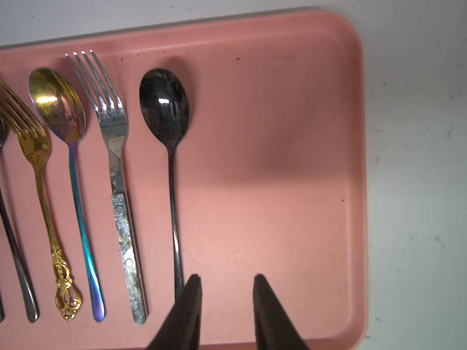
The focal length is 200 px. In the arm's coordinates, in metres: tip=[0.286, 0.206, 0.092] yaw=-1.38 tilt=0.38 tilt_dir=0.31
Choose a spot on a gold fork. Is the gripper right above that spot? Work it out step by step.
Gold fork: at (24, 123)
Where the gripper would land: (231, 225)
Error right in the picture ≈ -0.181 m
Error up in the picture ≈ 0.084 m
Picture right, in the arm's axes = (cos(yaw), sin(yaw)) = (cos(-1.38), sin(-1.38)) = (0.190, -0.982)
Picture up, in the arm's axes = (-sin(yaw), cos(yaw)) = (0.982, 0.190)
Move = error right · picture right + error up · picture up = -0.181 · (0.190, -0.982) + 0.084 · (0.982, 0.190) = (0.048, 0.194) m
Goal = tip + move = (0.286, 0.206) + (0.048, 0.194) = (0.334, 0.400) m
Length of the move = √(0.048² + 0.194²) = 0.200 m
Lined up (within 0.02 m)? 0.200 ≥ 0.02, so no
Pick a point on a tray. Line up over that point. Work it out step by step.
Tray: at (271, 159)
Where the gripper would land: (231, 225)
Error right in the picture ≈ 0.034 m
Error up in the picture ≈ 0.055 m
Picture right, in the arm's axes = (cos(yaw), sin(yaw)) = (cos(-1.38), sin(-1.38)) = (0.190, -0.982)
Picture up, in the arm's axes = (-sin(yaw), cos(yaw)) = (0.982, 0.190)
Move = error right · picture right + error up · picture up = 0.034 · (0.190, -0.982) + 0.055 · (0.982, 0.190) = (0.060, -0.023) m
Goal = tip + move = (0.286, 0.206) + (0.060, -0.023) = (0.346, 0.183) m
Length of the move = √(0.060² + (-0.023)²) = 0.064 m
Lined up before the move (within 0.02 m)? 0.064 ≥ 0.02, so no
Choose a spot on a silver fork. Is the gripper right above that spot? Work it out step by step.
Silver fork: at (111, 115)
Where the gripper would land: (231, 225)
Error right in the picture ≈ -0.105 m
Error up in the picture ≈ 0.090 m
Picture right, in the arm's axes = (cos(yaw), sin(yaw)) = (cos(-1.38), sin(-1.38)) = (0.190, -0.982)
Picture up, in the arm's axes = (-sin(yaw), cos(yaw)) = (0.982, 0.190)
Move = error right · picture right + error up · picture up = -0.105 · (0.190, -0.982) + 0.090 · (0.982, 0.190) = (0.068, 0.120) m
Goal = tip + move = (0.286, 0.206) + (0.068, 0.120) = (0.354, 0.326) m
Length of the move = √(0.068² + 0.120²) = 0.138 m
Lined up (within 0.02 m)? 0.138 ≥ 0.02, so no
